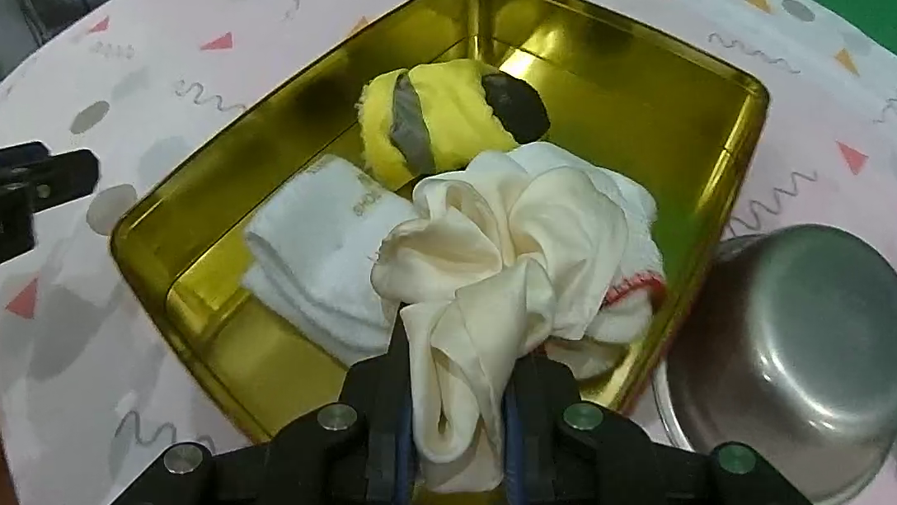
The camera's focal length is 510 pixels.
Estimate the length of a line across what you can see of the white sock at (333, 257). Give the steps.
True size ≈ 6.4 cm
Opposite edges: (291, 324), (381, 185)
Size in the image = √((381 − 291)² + (324 − 185)²) = 166 px
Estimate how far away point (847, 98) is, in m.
0.266
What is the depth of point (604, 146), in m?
0.241
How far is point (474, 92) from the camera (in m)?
0.214
